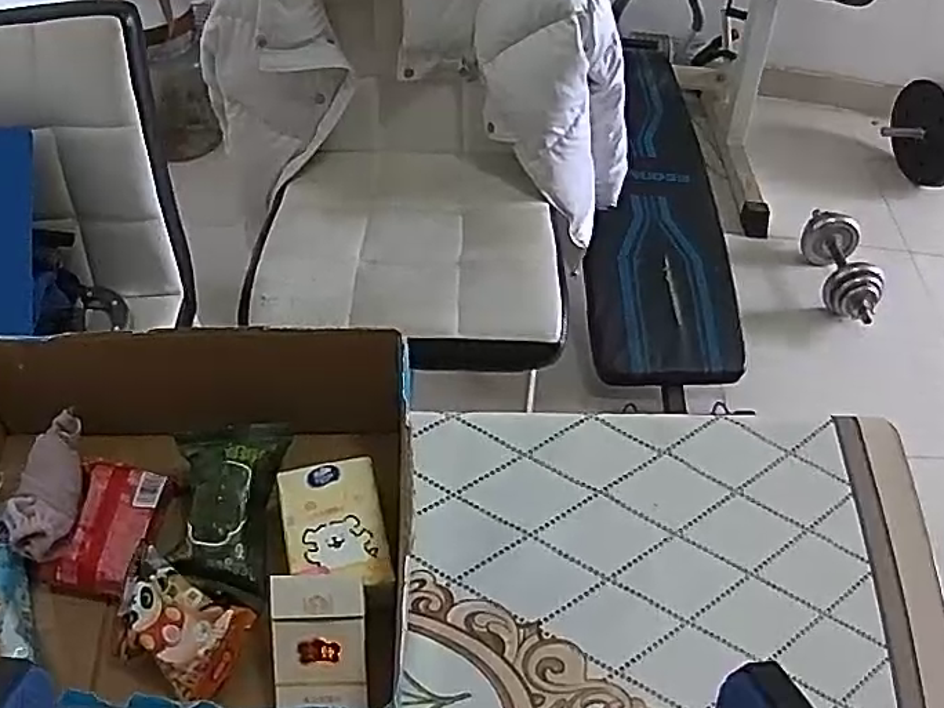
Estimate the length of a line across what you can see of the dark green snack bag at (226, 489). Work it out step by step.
Real size ≈ 11.0 cm
Opposite edges: (210, 582), (237, 428)
Size in the image = sqrt((237 - 210)^2 + (582 - 428)^2) = 156 px
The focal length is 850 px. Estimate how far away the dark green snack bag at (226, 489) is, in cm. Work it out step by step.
Depth = focal length * real size / size in the image = 850 * 11.0 / 156 = 59.9 cm
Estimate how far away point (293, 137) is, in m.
1.253
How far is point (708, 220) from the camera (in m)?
1.579
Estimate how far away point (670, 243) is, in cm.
155.8
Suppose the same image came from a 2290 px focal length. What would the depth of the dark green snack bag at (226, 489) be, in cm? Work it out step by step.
Depth = focal length * real size / size in the image = 2290 * 11.0 / 156 = 161.5 cm
